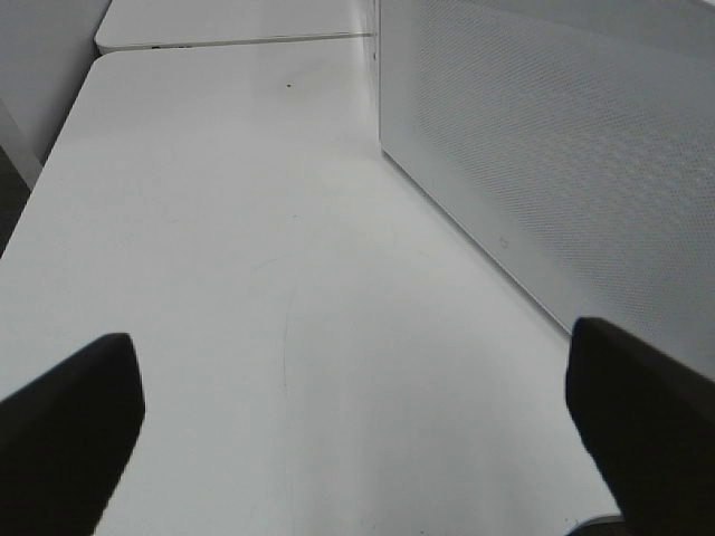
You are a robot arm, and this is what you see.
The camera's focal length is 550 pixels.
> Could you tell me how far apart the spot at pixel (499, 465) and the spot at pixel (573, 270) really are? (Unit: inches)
5.3 inches
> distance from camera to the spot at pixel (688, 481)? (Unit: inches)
It's roughly 3.3 inches from the lens.
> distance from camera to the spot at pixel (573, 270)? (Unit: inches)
Looks like 14.5 inches.
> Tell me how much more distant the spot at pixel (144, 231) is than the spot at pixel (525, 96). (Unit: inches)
That's about 6.3 inches.
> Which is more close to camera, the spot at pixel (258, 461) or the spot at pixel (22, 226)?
The spot at pixel (258, 461) sits closer.
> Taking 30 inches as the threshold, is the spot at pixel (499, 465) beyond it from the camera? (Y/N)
N
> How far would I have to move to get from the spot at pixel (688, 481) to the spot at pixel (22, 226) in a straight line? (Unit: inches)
I'd say 22.3 inches.
